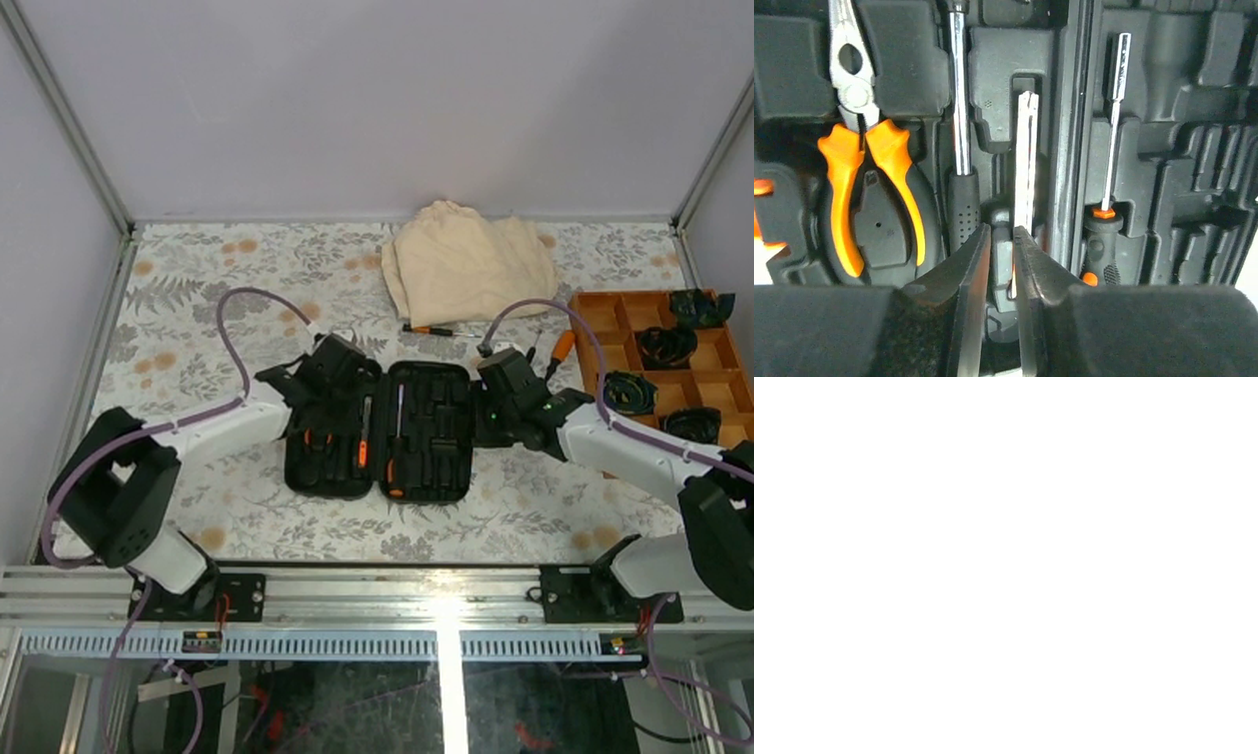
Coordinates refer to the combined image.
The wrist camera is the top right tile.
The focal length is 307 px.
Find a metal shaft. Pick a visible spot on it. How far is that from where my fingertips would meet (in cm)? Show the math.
Where the fingertips would meet: pixel (999, 230), depth ≈ 14.9 cm
Metal shaft: pixel (1028, 157), depth ≈ 16.1 cm
Ahead = object depth - fingertip depth = 16.1 - 14.9 = 1.2 cm
Right of the fingertips ≈ 1.4 cm
Down from the fingertips ≈ -3.7 cm
Distance = √(ahead² + right² + down²) = √(1.2² + 1.4² + (-3.7)²) = 4.1 cm
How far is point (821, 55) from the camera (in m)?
0.127
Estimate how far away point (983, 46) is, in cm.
13.6
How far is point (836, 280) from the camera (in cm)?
15.9
